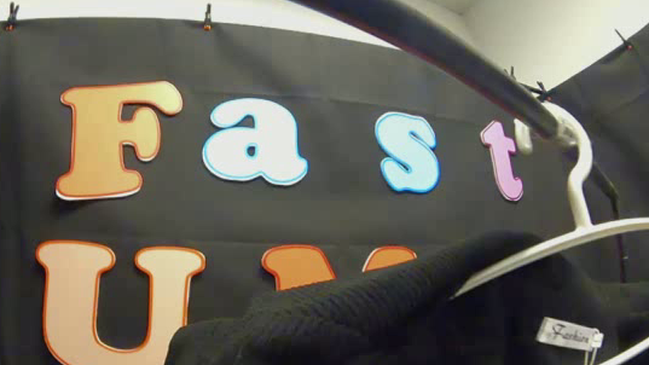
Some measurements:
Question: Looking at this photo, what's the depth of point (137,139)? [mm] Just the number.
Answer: 716

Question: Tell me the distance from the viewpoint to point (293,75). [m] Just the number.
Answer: 0.958

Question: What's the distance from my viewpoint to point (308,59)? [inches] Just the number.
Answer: 39.5

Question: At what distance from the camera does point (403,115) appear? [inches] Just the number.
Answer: 39.4

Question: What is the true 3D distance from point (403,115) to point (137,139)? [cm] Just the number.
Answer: 66.3

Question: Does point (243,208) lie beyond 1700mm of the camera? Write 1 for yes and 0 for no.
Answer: 0

